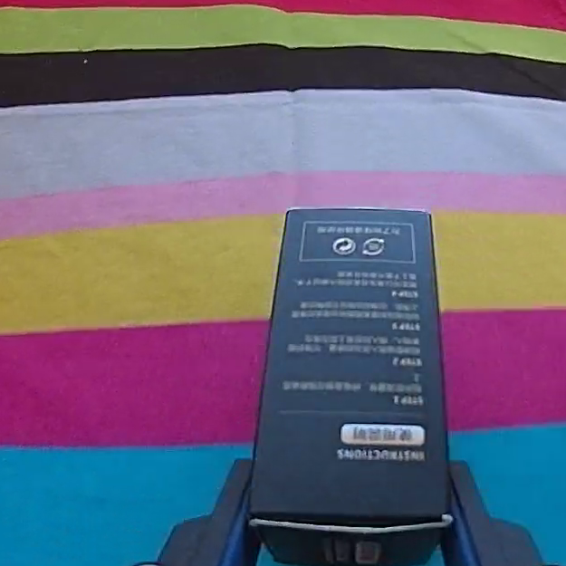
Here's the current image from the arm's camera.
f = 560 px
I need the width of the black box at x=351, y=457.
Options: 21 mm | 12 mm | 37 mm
37 mm

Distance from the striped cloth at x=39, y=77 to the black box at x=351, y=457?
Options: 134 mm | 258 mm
258 mm

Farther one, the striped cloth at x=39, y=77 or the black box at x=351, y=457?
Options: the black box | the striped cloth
the striped cloth

